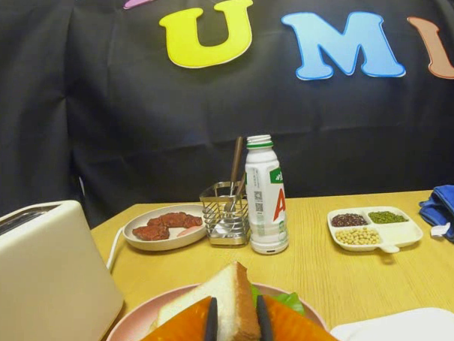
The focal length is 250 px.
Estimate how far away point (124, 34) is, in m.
0.63
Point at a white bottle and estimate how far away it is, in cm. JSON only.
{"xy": [265, 196], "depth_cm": 35.5}
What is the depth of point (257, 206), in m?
0.37
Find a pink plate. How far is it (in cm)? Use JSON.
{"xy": [133, 333], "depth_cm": 19.4}
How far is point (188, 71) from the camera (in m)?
0.65
